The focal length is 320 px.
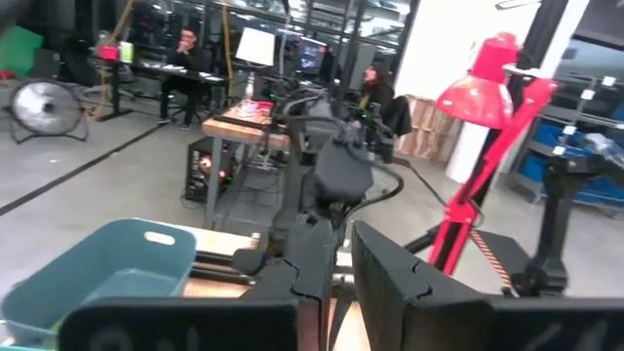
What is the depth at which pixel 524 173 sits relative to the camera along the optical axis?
4300 millimetres

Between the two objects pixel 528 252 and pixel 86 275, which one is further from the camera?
pixel 528 252

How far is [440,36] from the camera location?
152.53 inches

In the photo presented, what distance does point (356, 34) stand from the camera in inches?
67.88

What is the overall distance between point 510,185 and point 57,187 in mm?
5267

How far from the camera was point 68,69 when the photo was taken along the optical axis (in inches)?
167.66

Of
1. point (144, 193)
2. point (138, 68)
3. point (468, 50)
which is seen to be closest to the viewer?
point (144, 193)

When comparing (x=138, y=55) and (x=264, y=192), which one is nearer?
(x=264, y=192)

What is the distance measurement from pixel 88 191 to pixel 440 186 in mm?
3514

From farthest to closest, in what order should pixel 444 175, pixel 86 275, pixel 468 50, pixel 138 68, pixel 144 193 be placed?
pixel 444 175
pixel 468 50
pixel 138 68
pixel 144 193
pixel 86 275

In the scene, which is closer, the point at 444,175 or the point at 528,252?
the point at 528,252

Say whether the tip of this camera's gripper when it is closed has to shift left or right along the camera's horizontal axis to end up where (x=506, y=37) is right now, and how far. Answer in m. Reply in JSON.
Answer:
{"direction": "right", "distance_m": 0.279}

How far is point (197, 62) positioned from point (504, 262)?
369.3 centimetres

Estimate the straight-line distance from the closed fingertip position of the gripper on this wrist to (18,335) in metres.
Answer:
0.510

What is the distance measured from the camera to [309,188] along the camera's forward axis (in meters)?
0.375

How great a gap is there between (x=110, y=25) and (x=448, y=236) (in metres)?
5.032

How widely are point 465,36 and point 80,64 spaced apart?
16.590ft

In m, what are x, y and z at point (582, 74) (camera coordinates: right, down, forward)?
(3.403, -1.319, 3.956)

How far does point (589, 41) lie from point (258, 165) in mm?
4381

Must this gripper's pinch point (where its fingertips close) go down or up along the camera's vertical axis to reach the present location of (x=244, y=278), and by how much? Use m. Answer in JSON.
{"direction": "down", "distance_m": 0.201}

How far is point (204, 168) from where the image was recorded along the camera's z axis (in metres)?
2.373

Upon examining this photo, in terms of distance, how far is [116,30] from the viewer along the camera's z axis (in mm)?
3754

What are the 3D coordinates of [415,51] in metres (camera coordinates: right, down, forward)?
(1.284, -1.609, 3.966)

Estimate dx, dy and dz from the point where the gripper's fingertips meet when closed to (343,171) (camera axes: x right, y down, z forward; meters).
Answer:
(0.020, -0.027, 0.217)

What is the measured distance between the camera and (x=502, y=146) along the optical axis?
490mm

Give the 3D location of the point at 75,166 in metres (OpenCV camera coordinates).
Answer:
(-2.033, -0.106, 2.662)

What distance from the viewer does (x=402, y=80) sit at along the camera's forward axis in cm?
414.7
